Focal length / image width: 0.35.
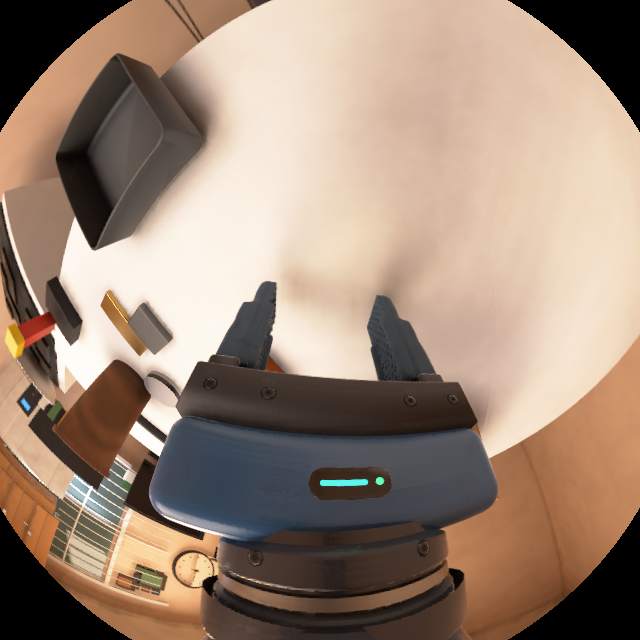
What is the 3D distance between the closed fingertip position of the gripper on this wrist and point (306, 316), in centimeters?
3.2

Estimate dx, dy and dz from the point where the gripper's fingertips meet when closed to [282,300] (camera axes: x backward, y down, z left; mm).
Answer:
(-22, -6, 33)

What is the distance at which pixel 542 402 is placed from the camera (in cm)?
23.7

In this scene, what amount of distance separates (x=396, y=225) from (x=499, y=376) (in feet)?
0.733

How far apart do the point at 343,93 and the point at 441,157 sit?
0.080 metres

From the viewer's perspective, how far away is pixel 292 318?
0.183 metres

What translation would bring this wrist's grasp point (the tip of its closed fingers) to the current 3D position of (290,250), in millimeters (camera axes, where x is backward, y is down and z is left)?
(-1, -40, 24)

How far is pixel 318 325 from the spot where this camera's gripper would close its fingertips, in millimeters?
35

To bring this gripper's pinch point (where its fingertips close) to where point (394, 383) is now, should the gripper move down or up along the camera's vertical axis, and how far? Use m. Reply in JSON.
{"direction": "down", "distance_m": 0.031}

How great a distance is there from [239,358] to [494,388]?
11.68 inches

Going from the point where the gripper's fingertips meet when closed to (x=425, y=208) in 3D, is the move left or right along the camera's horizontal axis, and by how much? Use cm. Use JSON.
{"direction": "right", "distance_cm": 7.0}

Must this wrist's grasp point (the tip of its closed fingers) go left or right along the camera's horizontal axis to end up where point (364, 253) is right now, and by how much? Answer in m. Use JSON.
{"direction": "right", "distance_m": 0.028}

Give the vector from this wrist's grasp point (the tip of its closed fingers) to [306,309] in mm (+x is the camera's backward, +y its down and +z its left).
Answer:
(-25, 1, 14)

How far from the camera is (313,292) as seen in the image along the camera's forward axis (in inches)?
6.69

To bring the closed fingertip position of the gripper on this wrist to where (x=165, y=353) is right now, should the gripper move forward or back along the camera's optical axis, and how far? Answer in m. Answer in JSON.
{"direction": "forward", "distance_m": 0.067}

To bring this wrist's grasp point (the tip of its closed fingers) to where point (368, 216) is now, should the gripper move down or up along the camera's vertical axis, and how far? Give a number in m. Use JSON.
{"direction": "up", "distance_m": 0.060}

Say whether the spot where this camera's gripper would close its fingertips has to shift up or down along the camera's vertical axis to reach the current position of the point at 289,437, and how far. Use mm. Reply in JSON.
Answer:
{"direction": "down", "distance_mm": 39}

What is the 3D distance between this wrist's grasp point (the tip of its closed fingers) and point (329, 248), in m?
0.041

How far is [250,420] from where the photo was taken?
2.02 inches

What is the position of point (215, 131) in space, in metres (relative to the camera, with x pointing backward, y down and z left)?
(-0.108, -0.136, 0.075)
